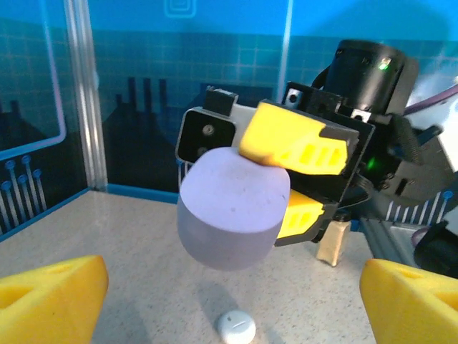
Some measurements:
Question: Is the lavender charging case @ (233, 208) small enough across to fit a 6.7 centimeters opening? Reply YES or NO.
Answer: YES

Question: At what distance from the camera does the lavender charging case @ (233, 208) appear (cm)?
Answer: 9.4 centimeters

